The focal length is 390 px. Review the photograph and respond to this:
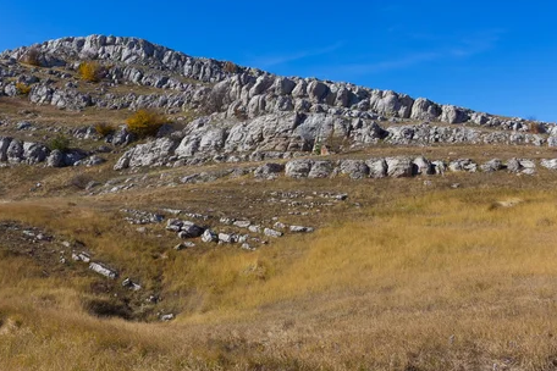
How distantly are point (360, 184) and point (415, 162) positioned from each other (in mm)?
6653

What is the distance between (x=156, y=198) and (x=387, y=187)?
19.4 metres

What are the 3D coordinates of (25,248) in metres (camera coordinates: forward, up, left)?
(21.11, -3.35, 13.54)

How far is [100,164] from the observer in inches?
2178

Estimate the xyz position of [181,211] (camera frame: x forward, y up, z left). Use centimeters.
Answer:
(2764, -182, 681)

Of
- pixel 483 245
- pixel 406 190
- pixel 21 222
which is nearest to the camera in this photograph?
pixel 483 245

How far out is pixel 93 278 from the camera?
19372 mm

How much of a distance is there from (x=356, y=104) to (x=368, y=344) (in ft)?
240

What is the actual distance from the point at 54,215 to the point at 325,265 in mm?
18960

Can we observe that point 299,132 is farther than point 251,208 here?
Yes

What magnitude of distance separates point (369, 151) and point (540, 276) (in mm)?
31167

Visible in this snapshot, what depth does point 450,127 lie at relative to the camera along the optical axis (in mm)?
52749

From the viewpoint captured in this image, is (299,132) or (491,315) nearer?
(491,315)

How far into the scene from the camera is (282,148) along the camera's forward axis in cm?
4960

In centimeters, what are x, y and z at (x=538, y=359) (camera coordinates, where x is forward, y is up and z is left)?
(589, -259, -387)

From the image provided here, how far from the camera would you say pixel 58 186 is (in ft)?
153

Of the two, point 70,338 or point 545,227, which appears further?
point 545,227

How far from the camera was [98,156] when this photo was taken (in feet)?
187

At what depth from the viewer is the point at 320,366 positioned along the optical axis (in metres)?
5.94

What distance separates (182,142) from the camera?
182ft

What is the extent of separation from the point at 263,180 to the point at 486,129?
3590 cm

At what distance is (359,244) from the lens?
21755 mm

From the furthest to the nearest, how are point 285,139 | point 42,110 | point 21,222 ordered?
point 42,110 → point 285,139 → point 21,222
